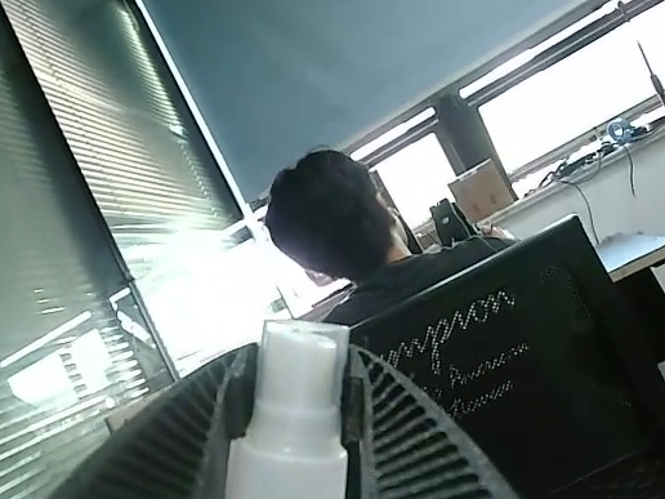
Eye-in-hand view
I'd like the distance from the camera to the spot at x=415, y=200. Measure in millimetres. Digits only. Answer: 2268
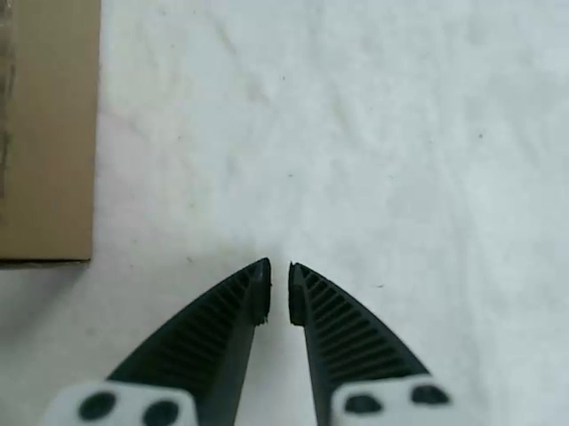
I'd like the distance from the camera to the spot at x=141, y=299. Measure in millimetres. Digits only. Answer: 176
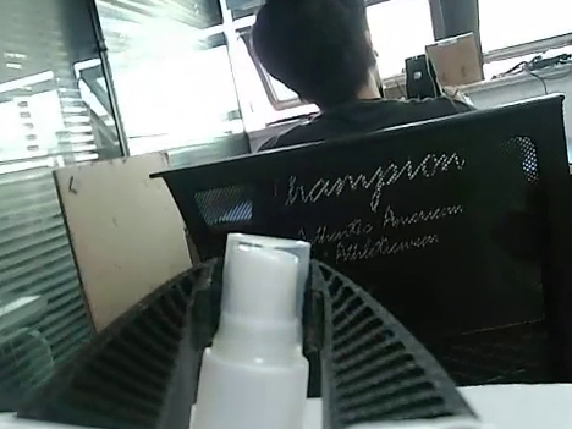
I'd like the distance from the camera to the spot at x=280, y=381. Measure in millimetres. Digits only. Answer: 129
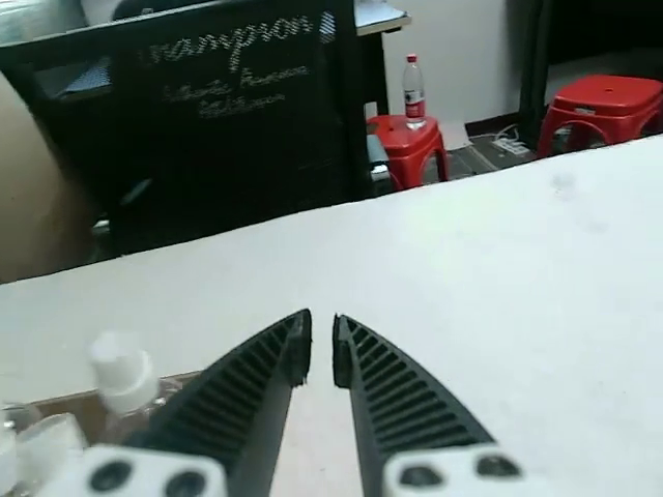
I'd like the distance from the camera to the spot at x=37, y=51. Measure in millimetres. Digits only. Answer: 565
